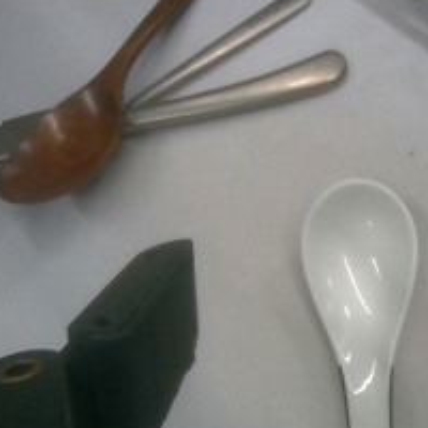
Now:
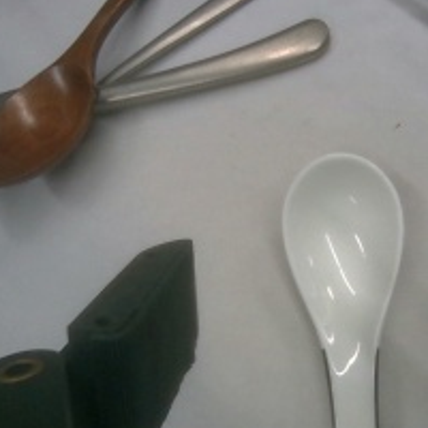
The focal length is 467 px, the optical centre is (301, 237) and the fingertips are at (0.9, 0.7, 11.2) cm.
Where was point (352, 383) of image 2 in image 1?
[367, 401]
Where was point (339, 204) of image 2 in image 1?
[356, 227]
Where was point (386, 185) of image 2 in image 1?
[401, 209]
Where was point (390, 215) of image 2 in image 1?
[405, 238]
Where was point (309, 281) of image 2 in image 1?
[327, 301]
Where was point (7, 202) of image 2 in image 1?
[36, 217]
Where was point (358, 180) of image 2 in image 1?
[374, 205]
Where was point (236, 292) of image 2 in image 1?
[255, 309]
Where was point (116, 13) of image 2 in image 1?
[144, 41]
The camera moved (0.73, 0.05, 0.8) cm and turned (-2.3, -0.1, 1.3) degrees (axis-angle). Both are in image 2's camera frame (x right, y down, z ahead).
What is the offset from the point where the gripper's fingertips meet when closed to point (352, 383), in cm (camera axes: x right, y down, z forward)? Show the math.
In image 1: (367, 401)
Lens distortion: small
With the camera's turn undone = (367, 401) rotated by (2.3, 0.1, -1.3) degrees = (370, 379)
Disparity in x = 370 - 352 = 18 px
Pixels from centre = 370 - 301 = 69 px
Depth = (focal length × move right - pixels from centre × move ahead) / disparity = (467 × 0.73 - 69 × 0.8) / 18 = (340.91 - 55.2) / 18 = 285.71 / 18 = 15.9 cm
Right of the camera = (x - centre x) × depth / focal length = (352 - 301) × 15.9 / 467 = 1.7 cm
Down from the camera = (y - centre y) × depth / focal length = (383 - 237) × 15.9 / 467 = 5.0 cm
Offset = (right, down, depth) - fingertips = (1.7, 5.0, 15.9) - (0.9, 0.7, 11.2) = (0.8, 4.3, 4.7) cm
Would closing now pinch that exact spot? no
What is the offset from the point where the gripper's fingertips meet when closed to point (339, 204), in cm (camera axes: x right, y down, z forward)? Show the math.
In image 1: (356, 227)
Lens distortion: small
With the camera's turn undone = (356, 227) rotated by (2.3, 0.1, -1.3) degrees = (356, 207)
Disparity in x = 356 - 339 = 17 px
Pixels from centre = 356 - 301 = 55 px
Depth = (focal length × move right - pixels from centre × move ahead) / disparity = (467 × 0.73 - 55 × 0.8) / 17 = (340.91 - 44) / 17 = 296.91 / 17 = 17.5 cm
Right of the camera = (x - centre x) × depth / focal length = (339 - 301) × 17.5 / 467 = 1.4 cm
Down from the camera = (y - centre y) × depth / focal length = (204 - 237) × 17.5 / 467 = -1.2 cm
Offset = (right, down, depth) - fingertips = (1.4, -1.2, 17.5) - (0.9, 0.7, 11.2) = (0.5, -1.9, 6.3) cm
Would closing now pinch that exact spot? no
